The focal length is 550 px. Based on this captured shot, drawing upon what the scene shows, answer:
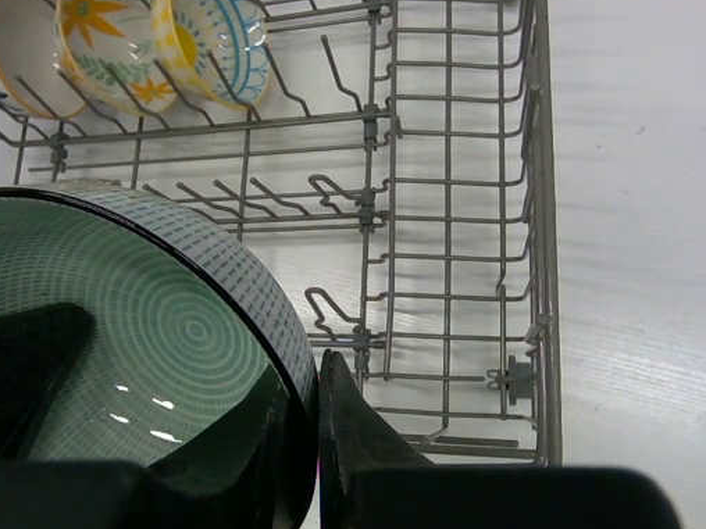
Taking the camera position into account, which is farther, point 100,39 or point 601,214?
point 100,39

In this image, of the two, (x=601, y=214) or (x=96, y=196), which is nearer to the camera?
(x=96, y=196)

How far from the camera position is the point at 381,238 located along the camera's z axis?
0.437 meters

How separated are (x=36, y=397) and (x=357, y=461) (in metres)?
0.125

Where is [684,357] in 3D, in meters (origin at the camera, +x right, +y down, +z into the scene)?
(0.237, 0.067, 0.396)

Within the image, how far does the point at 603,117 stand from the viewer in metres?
0.444

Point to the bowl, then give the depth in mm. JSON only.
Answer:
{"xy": [163, 318], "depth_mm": 169}

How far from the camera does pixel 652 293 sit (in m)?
0.410

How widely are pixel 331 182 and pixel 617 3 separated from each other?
0.273m

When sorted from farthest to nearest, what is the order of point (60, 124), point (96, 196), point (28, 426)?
point (60, 124) > point (28, 426) > point (96, 196)

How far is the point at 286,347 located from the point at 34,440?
0.330ft

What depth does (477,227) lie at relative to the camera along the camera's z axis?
42.4 centimetres

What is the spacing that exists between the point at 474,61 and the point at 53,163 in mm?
391

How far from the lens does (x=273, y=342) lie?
109 millimetres

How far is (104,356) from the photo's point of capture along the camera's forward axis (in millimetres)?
171

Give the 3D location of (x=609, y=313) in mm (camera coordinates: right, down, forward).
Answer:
(191, 37, 414)

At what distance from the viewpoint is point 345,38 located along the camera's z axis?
48.1cm

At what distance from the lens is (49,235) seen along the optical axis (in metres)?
0.141
